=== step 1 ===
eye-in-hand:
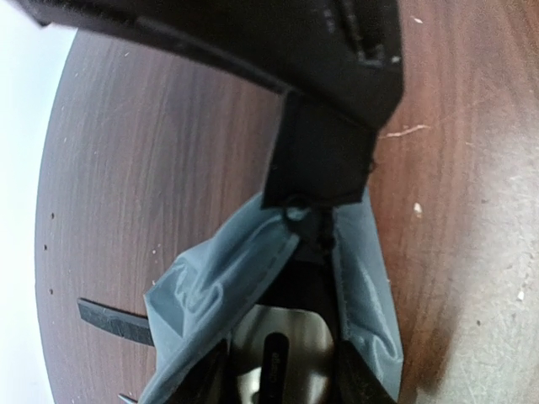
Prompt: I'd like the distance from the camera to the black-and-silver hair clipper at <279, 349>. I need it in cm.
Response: 7.7 cm

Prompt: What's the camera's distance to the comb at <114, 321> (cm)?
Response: 20.8 cm

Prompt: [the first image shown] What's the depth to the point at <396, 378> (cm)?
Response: 9.4 cm

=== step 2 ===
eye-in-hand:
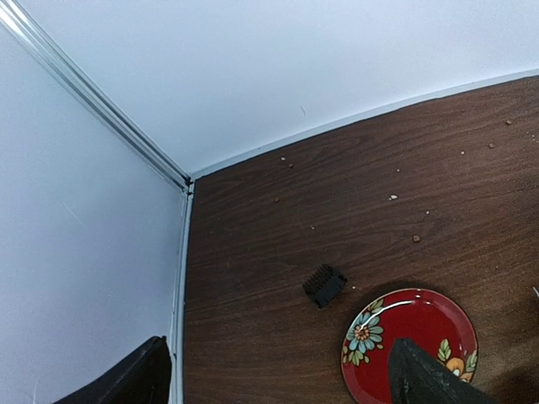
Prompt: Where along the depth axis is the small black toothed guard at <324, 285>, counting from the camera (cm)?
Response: 35.5 cm

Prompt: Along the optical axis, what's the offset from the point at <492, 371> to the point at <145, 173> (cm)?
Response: 30.1 cm

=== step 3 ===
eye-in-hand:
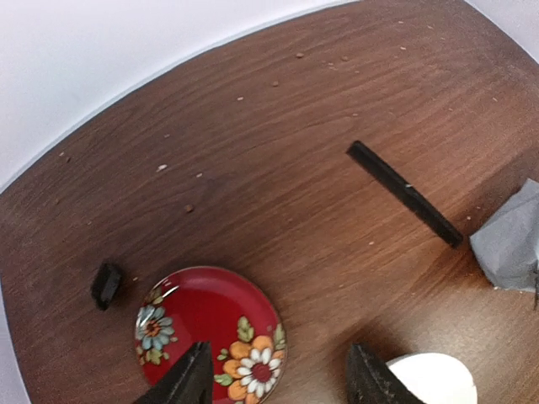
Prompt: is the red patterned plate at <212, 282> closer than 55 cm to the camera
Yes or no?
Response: Yes

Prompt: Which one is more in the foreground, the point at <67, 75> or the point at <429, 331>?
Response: The point at <429, 331>

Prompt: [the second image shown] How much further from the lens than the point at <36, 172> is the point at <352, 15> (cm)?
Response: 6.2 cm

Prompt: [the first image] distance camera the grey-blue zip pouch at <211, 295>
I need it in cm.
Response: 7.1 cm

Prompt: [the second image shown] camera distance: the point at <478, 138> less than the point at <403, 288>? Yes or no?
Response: No

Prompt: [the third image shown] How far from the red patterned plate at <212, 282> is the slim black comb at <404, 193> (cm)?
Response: 23.0 cm

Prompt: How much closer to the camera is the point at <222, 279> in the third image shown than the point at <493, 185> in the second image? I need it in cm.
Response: 5.3 cm

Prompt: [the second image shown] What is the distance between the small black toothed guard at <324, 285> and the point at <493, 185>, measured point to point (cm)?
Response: 28.4 cm

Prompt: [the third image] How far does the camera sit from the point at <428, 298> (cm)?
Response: 26.0 cm

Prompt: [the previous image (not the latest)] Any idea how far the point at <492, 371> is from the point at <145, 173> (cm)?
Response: 64.3 cm

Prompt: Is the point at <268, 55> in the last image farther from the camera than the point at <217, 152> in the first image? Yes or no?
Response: Yes

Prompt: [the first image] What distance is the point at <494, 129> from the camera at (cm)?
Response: 8.5 cm

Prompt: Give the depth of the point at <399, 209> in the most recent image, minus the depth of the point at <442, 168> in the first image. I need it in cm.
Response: 19.8 cm

